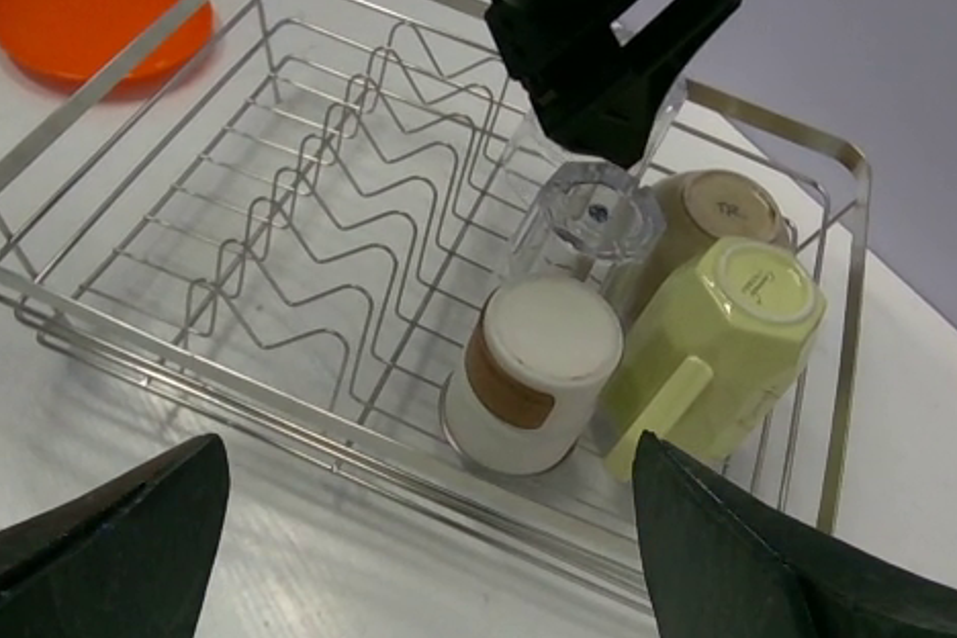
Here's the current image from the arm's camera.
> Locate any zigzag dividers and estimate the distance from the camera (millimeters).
(x=338, y=207), 527 millimetres
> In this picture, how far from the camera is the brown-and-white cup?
It's roughly 349 millimetres from the lens.
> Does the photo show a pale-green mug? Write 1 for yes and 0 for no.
1
